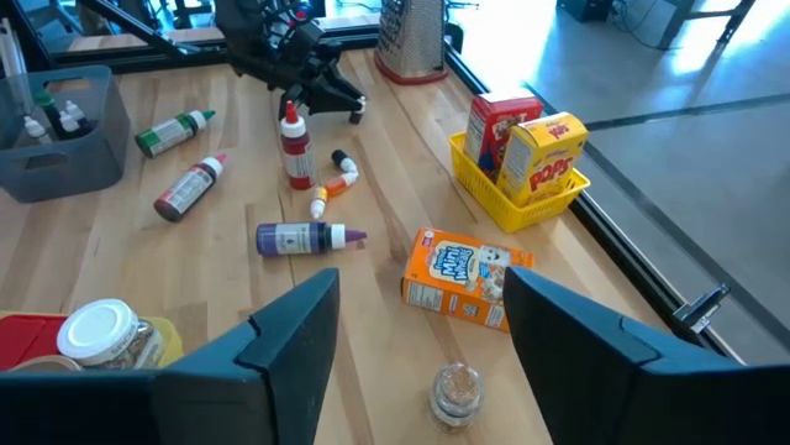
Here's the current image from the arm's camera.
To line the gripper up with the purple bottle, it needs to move 12.5cm to the left.
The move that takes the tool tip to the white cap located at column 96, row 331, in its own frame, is 21.3cm to the left, 11.2cm down and 13.1cm forward.
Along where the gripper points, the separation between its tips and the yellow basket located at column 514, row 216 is 33.6cm.
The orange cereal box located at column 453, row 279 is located 28.7cm from the end effector's fingertips.
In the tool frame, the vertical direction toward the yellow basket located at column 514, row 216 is down.
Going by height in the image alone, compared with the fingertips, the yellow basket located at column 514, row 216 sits higher.
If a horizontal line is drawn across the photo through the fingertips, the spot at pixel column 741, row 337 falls below it.
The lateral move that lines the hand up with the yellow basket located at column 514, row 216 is 12.8cm to the right.
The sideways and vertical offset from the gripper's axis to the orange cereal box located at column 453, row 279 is 4.8cm to the right and 13.7cm down.
